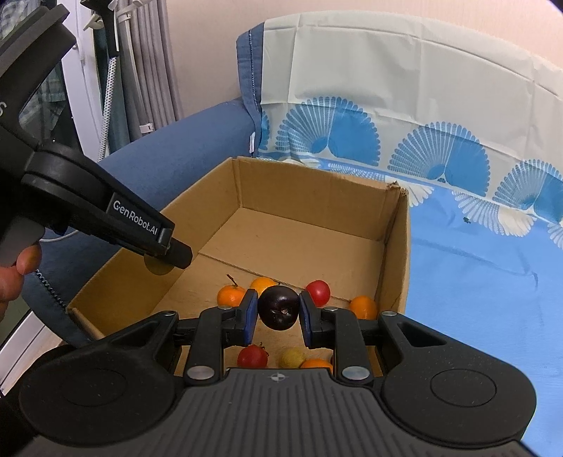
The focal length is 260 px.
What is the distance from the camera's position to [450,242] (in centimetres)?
41.5

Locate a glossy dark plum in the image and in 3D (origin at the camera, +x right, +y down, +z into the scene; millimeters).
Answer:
[278,312], at (0, 39, 127)

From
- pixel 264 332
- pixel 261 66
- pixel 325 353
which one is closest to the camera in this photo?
pixel 325 353

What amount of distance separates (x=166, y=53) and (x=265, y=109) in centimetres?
59.0

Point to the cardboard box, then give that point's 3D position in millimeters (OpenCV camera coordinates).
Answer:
[310,197], at (48, -59, 409)

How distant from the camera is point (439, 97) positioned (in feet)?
1.52

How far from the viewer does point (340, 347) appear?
0.07m

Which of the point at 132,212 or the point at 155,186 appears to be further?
the point at 155,186

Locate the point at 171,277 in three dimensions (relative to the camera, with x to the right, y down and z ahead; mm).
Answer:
(-148, 58, 338)

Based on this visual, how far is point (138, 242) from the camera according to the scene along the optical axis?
0.364 ft

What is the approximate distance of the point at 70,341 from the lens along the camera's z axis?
0.24 meters

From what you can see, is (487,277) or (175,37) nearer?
(487,277)

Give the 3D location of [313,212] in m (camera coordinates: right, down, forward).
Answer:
(0.055, -0.037, 0.422)

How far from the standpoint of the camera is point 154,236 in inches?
4.79

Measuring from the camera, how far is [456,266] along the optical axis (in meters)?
0.37

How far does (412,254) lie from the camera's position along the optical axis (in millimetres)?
406

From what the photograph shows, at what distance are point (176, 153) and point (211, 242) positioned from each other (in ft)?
0.60

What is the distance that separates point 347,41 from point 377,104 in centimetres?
17.4

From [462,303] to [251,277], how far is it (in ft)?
1.06
